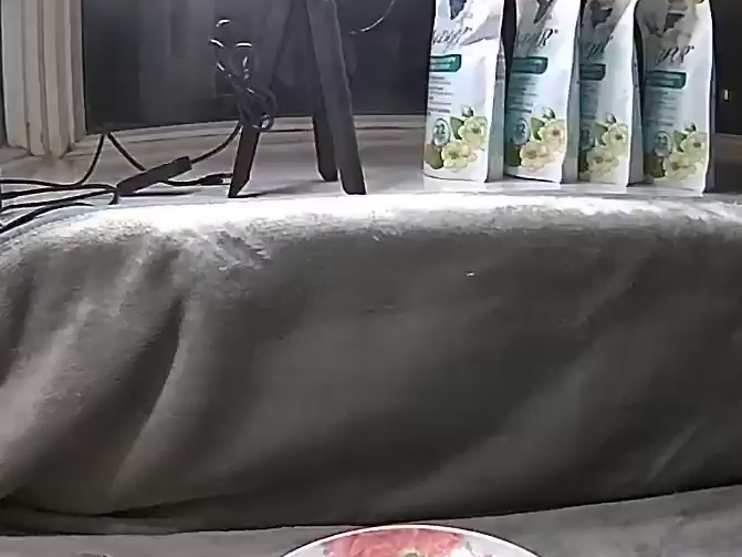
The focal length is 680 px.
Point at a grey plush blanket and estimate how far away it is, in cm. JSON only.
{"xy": [387, 356], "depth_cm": 38.3}
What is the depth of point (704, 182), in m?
0.525
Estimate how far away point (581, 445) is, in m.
0.420
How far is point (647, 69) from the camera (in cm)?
52.1
